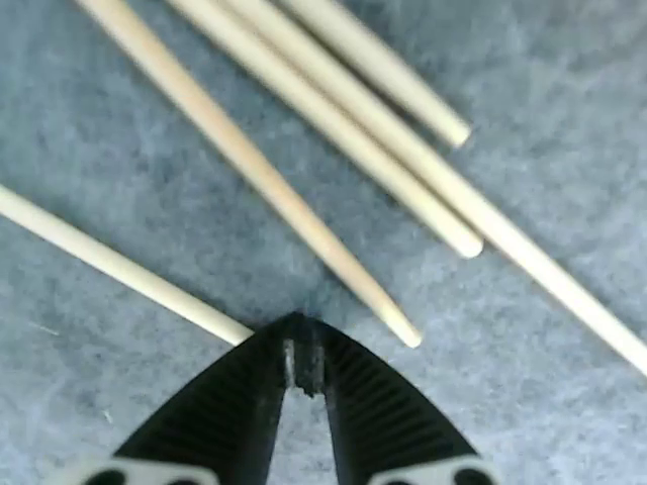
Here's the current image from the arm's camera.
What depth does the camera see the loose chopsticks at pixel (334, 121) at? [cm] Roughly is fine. 9
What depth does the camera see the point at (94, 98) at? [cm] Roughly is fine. 9
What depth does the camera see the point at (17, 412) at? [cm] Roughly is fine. 14
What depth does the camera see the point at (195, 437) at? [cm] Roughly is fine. 8
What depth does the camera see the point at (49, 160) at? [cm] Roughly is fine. 10
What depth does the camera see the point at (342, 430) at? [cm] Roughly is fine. 9
